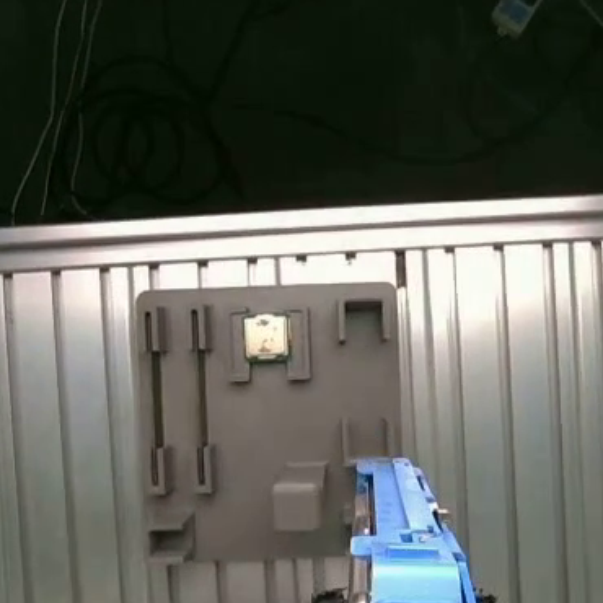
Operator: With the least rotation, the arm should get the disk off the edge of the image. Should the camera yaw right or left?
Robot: left
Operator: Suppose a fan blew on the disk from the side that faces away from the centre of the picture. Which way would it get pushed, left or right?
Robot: left
